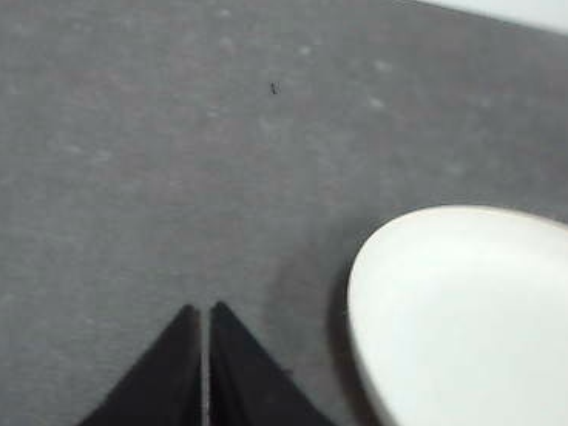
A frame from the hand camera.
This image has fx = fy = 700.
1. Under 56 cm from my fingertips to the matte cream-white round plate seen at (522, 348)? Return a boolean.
true
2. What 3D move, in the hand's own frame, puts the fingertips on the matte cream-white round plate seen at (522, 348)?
right by 14.0 cm / down by 11.9 cm / forward by 15.9 cm
